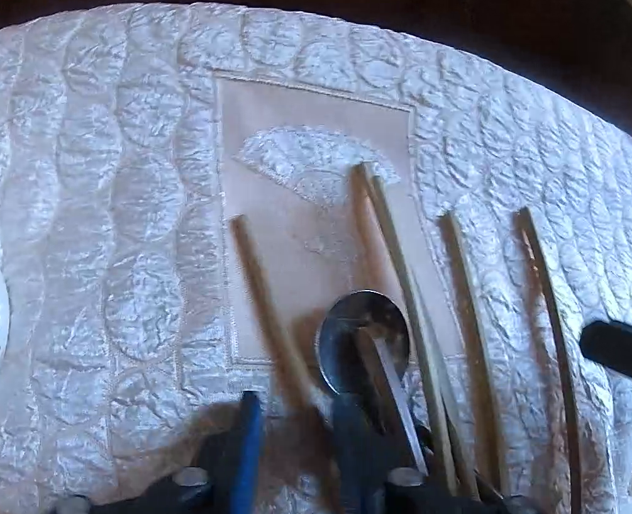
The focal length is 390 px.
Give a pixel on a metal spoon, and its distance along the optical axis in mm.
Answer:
(366, 337), 137 mm

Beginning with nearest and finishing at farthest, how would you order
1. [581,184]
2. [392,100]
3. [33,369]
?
[33,369] < [392,100] < [581,184]

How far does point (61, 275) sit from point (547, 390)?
8.58 inches

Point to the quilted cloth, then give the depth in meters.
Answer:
(124, 230), 0.139 meters

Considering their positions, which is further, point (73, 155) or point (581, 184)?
point (581, 184)

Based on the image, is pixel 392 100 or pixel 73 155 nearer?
pixel 73 155

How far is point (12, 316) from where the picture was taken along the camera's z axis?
0.362 ft

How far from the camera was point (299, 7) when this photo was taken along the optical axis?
20.27 inches

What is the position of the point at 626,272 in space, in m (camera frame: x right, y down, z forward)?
(0.242, 0.001, 0.231)

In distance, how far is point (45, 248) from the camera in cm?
12.7

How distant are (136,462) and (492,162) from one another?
22.9cm

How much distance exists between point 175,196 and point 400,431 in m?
0.125

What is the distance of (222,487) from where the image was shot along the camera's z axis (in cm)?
7.2

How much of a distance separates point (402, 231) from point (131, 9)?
0.174m

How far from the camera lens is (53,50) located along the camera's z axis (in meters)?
0.133

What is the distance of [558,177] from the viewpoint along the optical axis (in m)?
0.229

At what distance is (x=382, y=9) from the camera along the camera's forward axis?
0.543 m

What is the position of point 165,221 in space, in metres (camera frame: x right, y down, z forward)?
(-0.059, -0.015, 0.145)

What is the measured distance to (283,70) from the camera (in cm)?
17.1
